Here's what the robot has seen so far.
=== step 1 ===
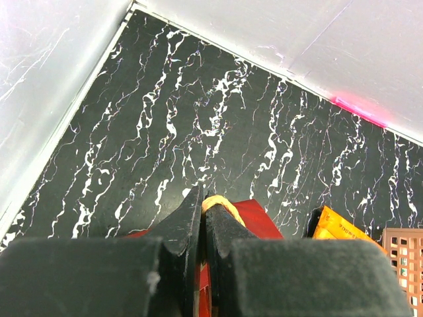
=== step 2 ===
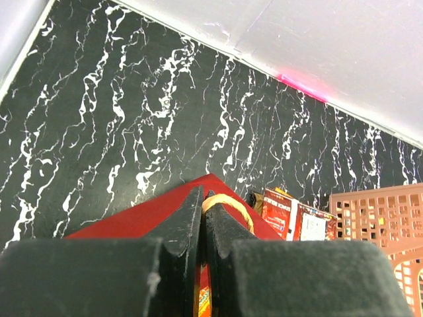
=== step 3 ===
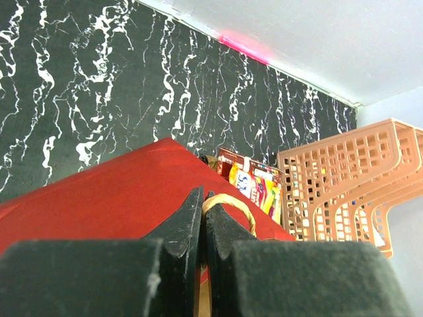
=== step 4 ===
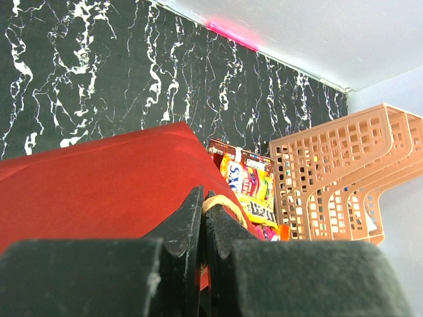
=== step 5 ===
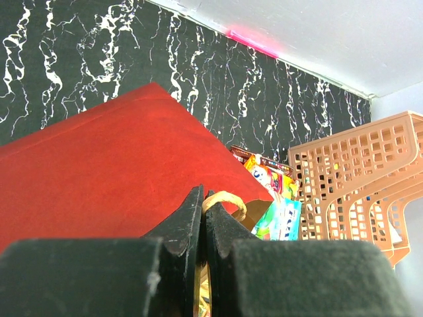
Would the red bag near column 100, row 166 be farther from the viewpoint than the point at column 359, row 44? nope
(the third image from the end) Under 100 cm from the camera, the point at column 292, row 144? yep
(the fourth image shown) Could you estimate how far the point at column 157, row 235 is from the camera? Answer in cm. 8.1
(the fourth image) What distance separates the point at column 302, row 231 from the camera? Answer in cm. 56.6
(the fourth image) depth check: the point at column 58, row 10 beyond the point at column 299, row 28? nope
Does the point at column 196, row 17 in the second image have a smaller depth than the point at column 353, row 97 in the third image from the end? yep
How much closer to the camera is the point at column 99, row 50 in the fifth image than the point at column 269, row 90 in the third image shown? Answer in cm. 23.3
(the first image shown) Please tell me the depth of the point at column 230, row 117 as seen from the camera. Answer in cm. 55.9
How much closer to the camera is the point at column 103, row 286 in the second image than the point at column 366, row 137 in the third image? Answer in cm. 45.0
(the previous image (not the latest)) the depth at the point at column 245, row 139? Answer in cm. 62.0
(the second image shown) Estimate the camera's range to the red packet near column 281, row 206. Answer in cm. 52.0
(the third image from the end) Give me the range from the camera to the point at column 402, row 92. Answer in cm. 86.0
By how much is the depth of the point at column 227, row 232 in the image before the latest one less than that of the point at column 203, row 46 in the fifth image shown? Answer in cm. 50.8
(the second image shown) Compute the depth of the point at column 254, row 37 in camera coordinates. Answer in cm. 58.1
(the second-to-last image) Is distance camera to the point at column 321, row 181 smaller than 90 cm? yep
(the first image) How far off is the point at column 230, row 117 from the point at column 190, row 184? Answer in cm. 17.4
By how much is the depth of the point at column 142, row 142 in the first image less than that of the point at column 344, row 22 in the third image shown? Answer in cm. 10.3
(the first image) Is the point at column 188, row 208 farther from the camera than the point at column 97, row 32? nope
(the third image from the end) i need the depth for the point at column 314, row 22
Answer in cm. 60.8
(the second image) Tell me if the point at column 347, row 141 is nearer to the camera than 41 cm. nope
